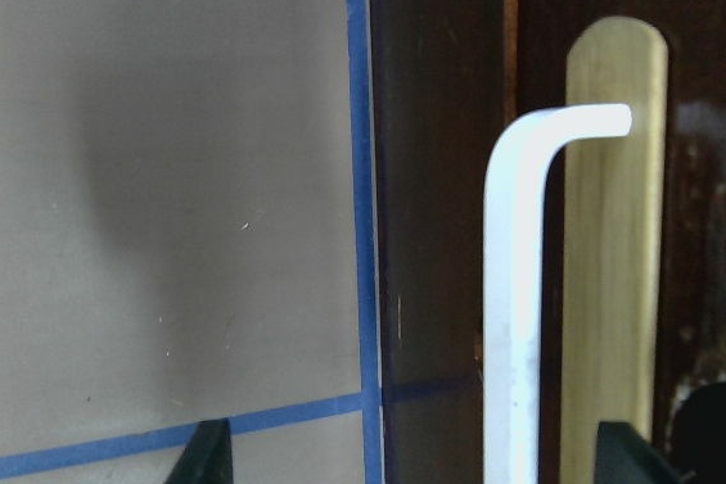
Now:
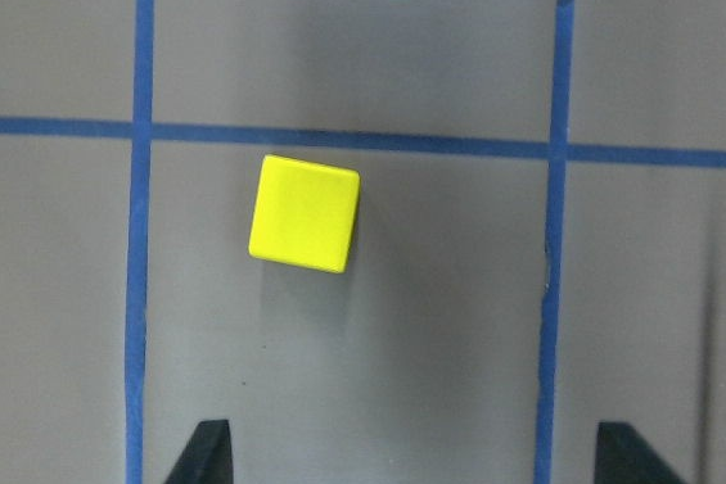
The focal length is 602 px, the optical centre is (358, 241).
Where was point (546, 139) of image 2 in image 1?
out of view
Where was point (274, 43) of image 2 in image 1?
out of view
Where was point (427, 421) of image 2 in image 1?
out of view
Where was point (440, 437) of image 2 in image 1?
out of view
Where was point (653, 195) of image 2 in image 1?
out of view
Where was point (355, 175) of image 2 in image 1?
out of view
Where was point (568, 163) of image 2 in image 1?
out of view
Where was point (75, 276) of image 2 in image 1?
out of view
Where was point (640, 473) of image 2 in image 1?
on the gripper
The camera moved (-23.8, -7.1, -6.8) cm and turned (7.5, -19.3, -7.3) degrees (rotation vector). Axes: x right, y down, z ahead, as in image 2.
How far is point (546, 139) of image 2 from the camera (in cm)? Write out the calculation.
In image 1: out of view, so can't triangulate
Depth by eye ≈ 33.8 cm
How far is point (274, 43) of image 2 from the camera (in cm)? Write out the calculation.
In image 1: out of view, so can't triangulate
Depth by eye ≈ 33.6 cm
